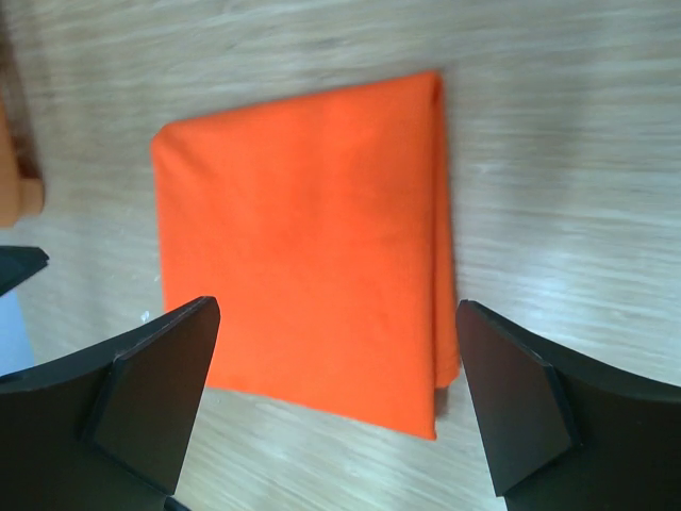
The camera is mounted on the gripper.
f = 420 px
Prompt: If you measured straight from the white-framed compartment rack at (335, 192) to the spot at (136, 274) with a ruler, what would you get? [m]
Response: I don't see the white-framed compartment rack anywhere in the frame.

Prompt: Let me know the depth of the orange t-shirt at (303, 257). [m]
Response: The orange t-shirt at (303, 257) is at a depth of 0.266 m.

